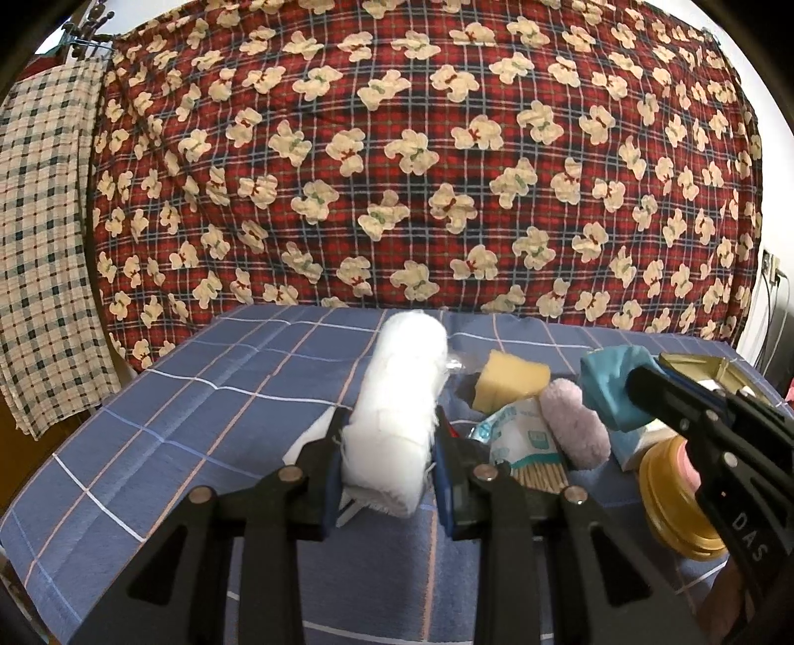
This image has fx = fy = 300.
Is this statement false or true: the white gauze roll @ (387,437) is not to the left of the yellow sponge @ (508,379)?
false

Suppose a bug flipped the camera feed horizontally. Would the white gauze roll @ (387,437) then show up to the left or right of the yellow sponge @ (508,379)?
right

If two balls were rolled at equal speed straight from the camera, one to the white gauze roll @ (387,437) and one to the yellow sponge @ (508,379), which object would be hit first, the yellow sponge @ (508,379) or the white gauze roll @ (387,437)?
the white gauze roll

